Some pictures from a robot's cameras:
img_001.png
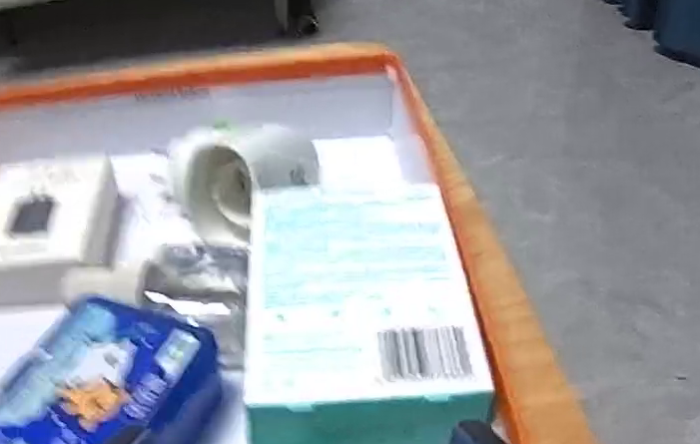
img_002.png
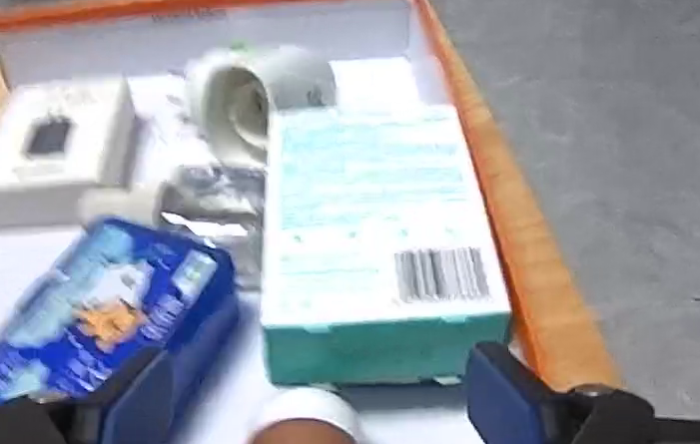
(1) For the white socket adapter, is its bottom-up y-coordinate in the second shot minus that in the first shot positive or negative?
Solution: Positive.
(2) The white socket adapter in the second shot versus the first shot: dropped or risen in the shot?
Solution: Risen.
